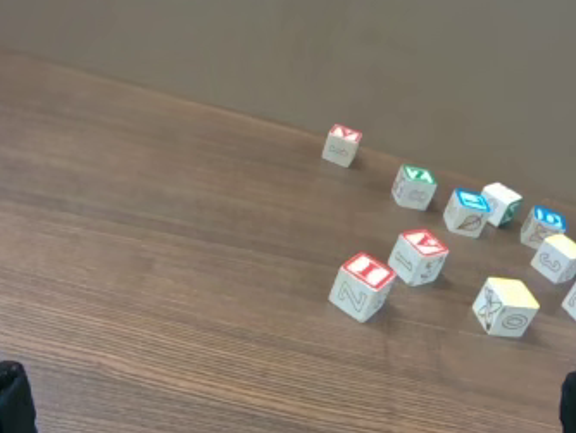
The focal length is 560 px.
Prompt: In a mirrored copy of the camera image, which side of the red-lettered wooden cube located at (366,276) would the small wooden cube located at (504,306) appear on: right or left? Format: JSON
Response: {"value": "left"}

Prompt: Suppose someone mistakenly exchanged the positions of the red-lettered wooden cube located at (366,276) and the small wooden cube located at (504,306). Would the red-lettered wooden cube located at (366,276) end up on the right or left of the small wooden cube located at (504,306) from this camera's view? Format: JSON
Response: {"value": "right"}

